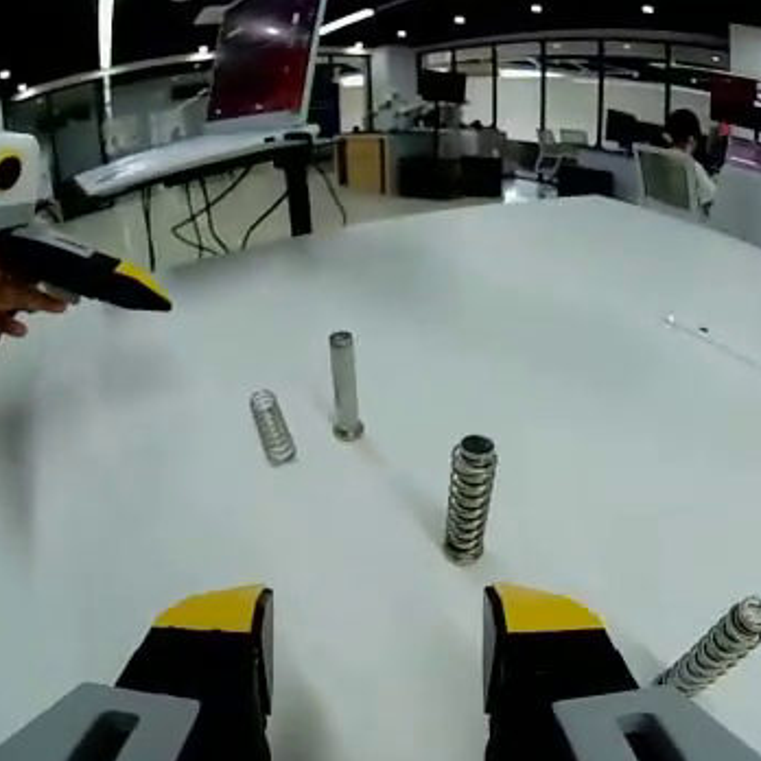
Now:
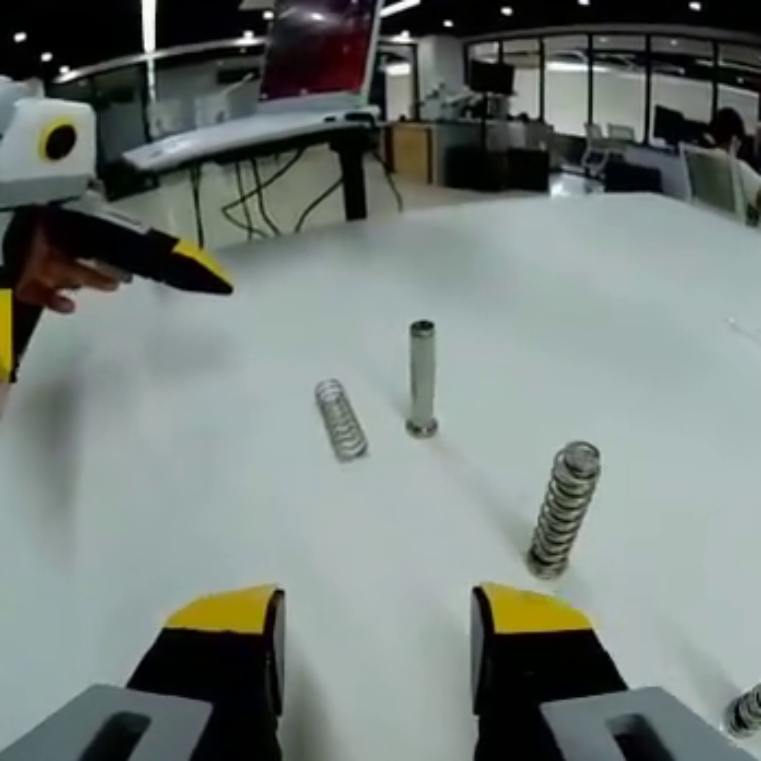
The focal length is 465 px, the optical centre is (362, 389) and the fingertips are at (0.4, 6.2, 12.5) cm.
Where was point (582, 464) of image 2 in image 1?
[478, 455]
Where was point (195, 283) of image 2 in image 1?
[139, 302]
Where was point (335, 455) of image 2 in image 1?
[268, 460]
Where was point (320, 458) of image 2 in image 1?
[255, 464]
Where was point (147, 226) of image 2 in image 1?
[91, 249]
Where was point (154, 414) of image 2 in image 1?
[104, 431]
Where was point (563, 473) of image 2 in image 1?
[461, 465]
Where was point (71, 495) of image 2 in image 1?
[29, 512]
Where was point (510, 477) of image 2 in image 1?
[429, 475]
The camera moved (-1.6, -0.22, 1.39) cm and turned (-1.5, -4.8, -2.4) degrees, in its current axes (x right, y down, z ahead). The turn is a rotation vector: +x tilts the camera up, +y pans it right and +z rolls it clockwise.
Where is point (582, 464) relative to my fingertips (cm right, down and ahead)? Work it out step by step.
In image 1: (478, 455)
Lens distortion: too large to triangulate
Depth ~ 13.1 cm
Right of the camera ~ 6.8 cm
Down from the camera ~ 2.3 cm
From the fingertips = (right, down, depth) - fingertips = (6.8, 2.3, 13.1) - (0.4, 6.2, 12.5) = (6.4, -3.9, 0.6) cm
Is that point where the fingertips would close? no
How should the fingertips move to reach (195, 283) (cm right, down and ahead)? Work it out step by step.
In image 1: (139, 302)
Lens distortion: too large to triangulate
Depth ~ 27.4 cm
Right of the camera ~ -10.5 cm
Down from the camera ~ -6.7 cm
From the fingertips = (right, down, depth) - fingertips = (-10.5, -6.7, 27.4) - (0.4, 6.2, 12.5) = (-10.9, -12.9, 14.9) cm
Is that point where the fingertips would close? no
